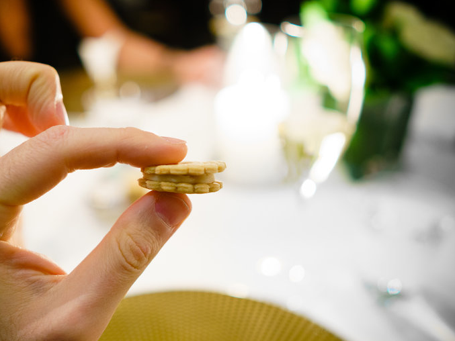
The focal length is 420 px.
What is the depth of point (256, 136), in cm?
43.1
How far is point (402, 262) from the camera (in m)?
0.338
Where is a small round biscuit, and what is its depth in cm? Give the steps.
Position in the image: (183, 177)
Opposite edges: (138, 179), (224, 168)
Apparent span = √((224 − 138)² + (179 − 168)²) = 87 px
Actual span ≈ 4.1 cm
Distance = focal length × actual span ÷ apparent span = 420 × 4.1 ÷ 87 = 19.8 cm
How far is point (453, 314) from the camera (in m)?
0.290
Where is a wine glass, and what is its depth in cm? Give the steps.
Position in the image: (320, 94)
Opposite edges: (307, 198), (328, 17)
Apparent span = √((328 − 307)² + (198 − 17)²) = 182 px
Actual span ≈ 14.6 cm
Distance = focal length × actual span ÷ apparent span = 420 × 14.6 ÷ 182 = 33.7 cm
